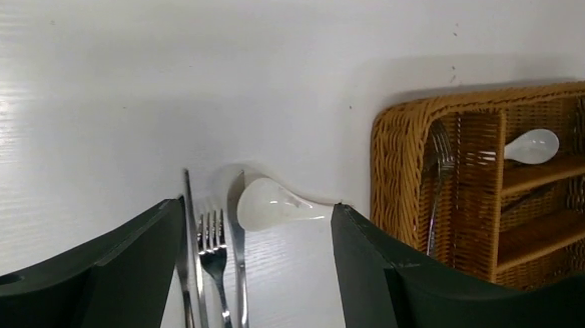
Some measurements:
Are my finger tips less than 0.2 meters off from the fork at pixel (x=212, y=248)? yes
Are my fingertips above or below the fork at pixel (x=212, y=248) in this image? above
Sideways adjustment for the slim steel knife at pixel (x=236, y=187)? left 0.020 meters
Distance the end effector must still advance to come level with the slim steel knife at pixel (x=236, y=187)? around 0.102 meters
